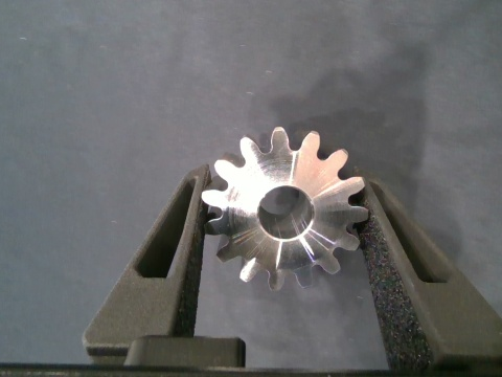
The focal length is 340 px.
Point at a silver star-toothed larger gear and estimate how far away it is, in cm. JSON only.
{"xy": [282, 241], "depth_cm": 10.3}
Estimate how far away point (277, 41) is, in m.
0.14
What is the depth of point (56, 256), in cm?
19.9
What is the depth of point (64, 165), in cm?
18.3
